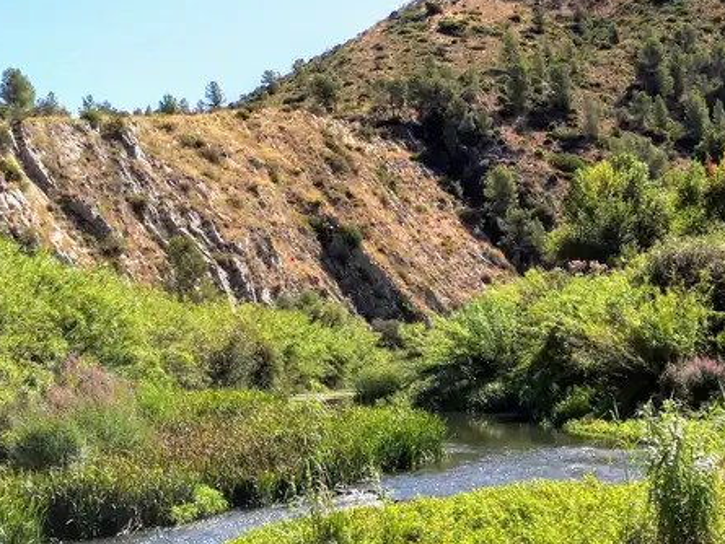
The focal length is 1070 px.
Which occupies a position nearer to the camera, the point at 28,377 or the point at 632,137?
the point at 28,377

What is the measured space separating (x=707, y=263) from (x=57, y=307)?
16806 millimetres

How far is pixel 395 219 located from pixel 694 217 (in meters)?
26.2

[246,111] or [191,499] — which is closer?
[191,499]

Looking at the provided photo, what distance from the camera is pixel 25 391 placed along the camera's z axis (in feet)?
69.0

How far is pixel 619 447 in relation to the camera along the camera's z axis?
22693mm

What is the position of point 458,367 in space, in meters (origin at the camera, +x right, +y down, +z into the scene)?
(3.21, 3.18, 35.70)

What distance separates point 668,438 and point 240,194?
1995 inches

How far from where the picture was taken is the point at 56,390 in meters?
21.5

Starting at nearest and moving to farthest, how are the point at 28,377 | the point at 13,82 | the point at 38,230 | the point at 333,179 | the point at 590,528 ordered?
the point at 590,528 → the point at 28,377 → the point at 38,230 → the point at 13,82 → the point at 333,179

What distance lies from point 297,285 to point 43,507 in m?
42.0

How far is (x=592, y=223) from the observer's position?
156 ft

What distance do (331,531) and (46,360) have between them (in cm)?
1323

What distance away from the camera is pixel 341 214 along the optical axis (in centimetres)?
6317

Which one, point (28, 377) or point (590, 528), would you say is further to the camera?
point (28, 377)

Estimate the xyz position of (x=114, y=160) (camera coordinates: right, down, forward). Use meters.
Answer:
(-12.23, -5.53, 54.53)

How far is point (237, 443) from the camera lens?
18063 millimetres

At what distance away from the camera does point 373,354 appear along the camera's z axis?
1752 inches

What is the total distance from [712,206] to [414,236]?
83.6 feet

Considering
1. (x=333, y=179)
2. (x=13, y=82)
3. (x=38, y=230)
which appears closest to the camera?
(x=38, y=230)

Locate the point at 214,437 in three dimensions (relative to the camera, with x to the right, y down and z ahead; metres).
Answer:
(-2.52, 2.83, 18.62)

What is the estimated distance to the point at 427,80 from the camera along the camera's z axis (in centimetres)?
7908

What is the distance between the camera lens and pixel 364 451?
19.2 m
